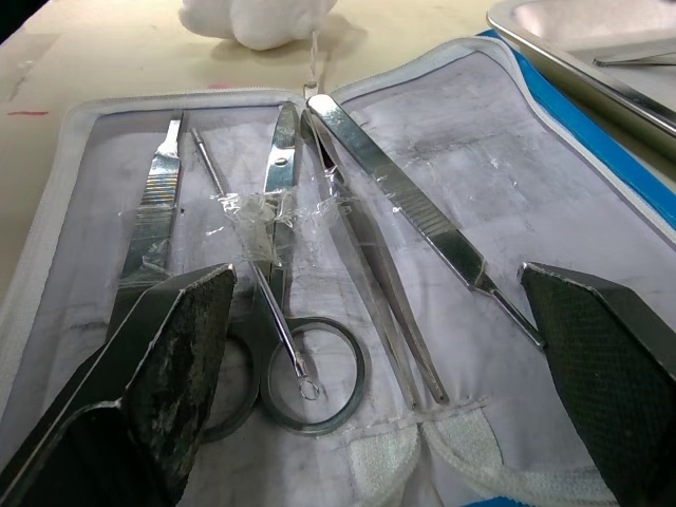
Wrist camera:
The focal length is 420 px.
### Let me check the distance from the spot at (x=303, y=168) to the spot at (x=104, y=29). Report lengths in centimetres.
Approximately 23.3cm.

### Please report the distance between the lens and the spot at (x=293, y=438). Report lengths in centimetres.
The spot at (x=293, y=438) sits about 8.4cm away.

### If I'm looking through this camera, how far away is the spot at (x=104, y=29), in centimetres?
That's 27.4cm.

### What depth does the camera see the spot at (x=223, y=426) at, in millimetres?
83mm or so.

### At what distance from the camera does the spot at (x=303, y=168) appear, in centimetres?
Looks like 13.7cm.

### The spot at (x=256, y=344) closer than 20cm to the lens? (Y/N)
Y

